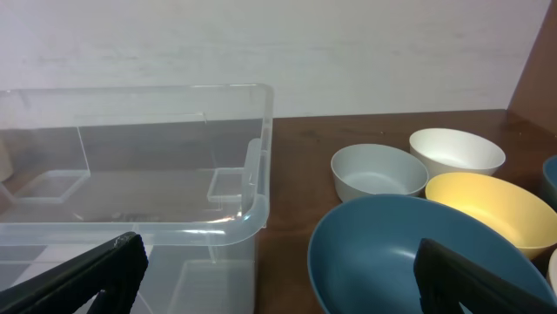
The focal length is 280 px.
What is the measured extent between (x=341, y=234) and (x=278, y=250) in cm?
7.6

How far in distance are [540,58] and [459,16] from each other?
0.19m

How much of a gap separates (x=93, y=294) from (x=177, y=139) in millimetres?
352

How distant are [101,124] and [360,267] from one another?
38.1 centimetres

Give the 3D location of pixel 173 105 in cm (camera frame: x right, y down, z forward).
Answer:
(-13.8, -6.7, 38.0)

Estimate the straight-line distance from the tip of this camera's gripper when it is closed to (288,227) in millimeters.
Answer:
249

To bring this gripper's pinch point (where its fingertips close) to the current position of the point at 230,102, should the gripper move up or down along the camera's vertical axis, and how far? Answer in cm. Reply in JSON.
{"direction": "up", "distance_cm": 10.6}

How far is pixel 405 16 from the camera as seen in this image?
20.09 inches

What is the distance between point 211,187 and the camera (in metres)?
0.40

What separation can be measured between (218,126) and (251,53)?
205mm

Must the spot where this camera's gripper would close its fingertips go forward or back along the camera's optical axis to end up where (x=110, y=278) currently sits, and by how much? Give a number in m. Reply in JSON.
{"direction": "back", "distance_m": 0.017}

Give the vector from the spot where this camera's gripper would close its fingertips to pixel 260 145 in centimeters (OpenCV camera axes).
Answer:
(-1.4, -4.5, 17.5)

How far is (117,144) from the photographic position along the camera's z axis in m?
0.41

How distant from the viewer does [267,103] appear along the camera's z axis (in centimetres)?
33.3

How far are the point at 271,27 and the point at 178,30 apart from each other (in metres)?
0.17

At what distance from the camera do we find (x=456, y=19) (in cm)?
52.0

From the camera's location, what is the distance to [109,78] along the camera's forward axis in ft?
1.80

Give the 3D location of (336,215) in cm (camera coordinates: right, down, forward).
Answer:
(5.6, 5.5, 26.3)

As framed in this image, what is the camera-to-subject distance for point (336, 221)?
264mm

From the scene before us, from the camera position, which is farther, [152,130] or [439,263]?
[152,130]

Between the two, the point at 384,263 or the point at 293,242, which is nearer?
the point at 384,263

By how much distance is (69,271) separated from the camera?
0.213ft

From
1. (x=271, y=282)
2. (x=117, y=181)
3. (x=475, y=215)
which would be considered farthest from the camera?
(x=117, y=181)

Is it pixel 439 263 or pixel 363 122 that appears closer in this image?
pixel 439 263

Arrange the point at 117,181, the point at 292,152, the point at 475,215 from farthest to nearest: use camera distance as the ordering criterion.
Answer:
the point at 292,152 > the point at 117,181 > the point at 475,215

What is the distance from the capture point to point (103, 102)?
37.7 cm

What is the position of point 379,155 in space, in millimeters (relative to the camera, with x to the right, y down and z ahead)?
(151, 0, 411)
